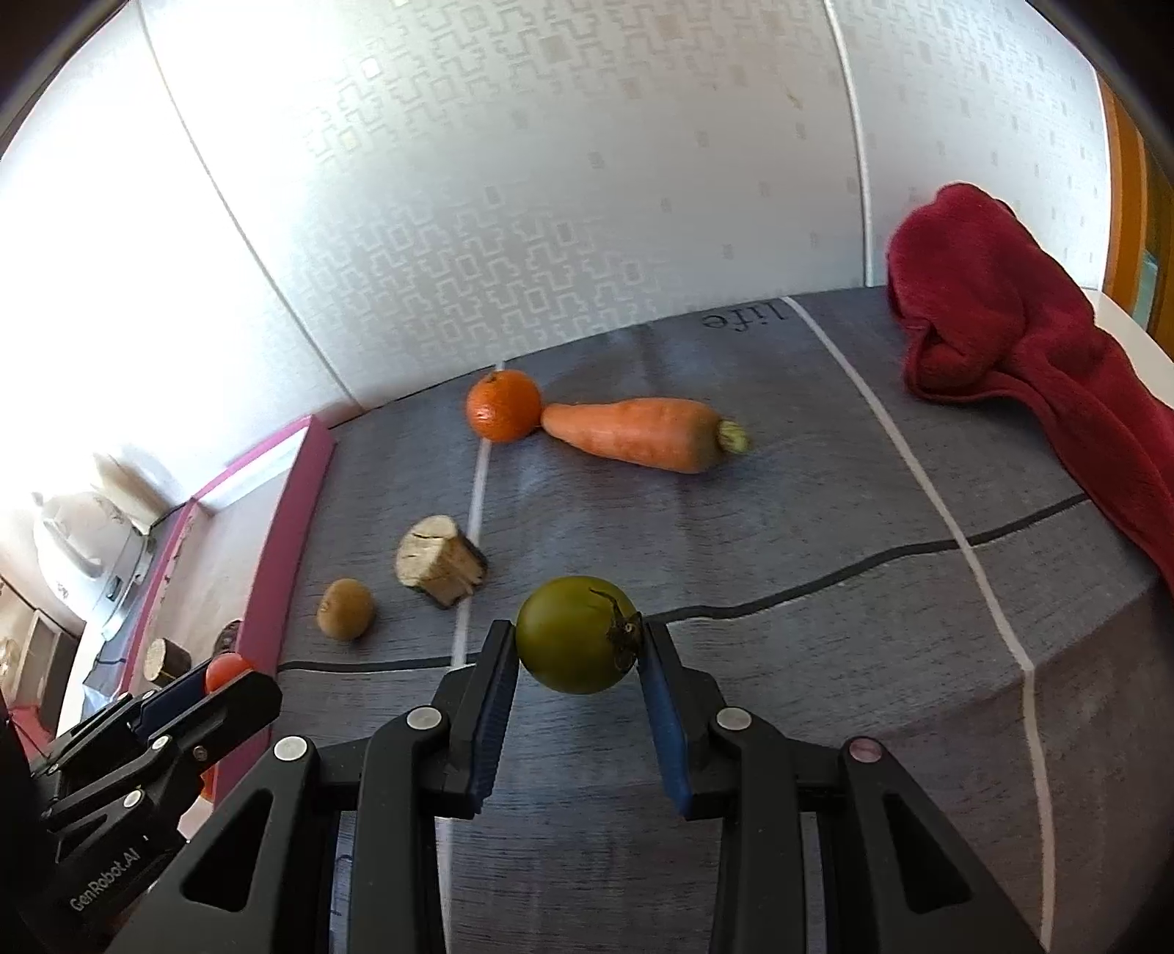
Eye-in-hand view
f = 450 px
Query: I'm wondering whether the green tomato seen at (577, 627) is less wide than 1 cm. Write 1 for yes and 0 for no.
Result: 0
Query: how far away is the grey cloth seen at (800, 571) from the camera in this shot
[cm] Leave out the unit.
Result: 13.8
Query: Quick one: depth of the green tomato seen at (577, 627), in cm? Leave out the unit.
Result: 10.5
